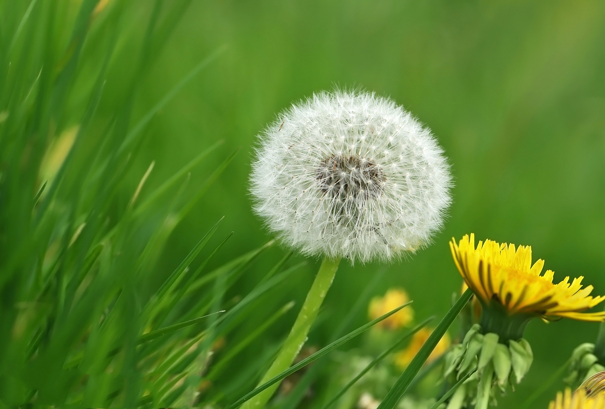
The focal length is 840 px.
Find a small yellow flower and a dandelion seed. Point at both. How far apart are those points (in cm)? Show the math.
Small yellow flower: at (418, 344), depth ~ 26.9 cm
Dandelion seed: at (350, 178), depth ~ 19.3 cm
Offset across the image ~ 5.7 cm
Depth offset = 26.9 - 19.3 = 7.6 cm
Distance = sqrt(offset across the image**2 + depth offset**2) = sqrt(5.7**2 + 7.6**2) = 9.5 cm
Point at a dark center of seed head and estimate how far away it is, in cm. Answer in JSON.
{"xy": [350, 179], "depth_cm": 19.3}
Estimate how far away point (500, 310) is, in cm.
17.3
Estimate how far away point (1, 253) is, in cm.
16.7
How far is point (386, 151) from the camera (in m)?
0.199
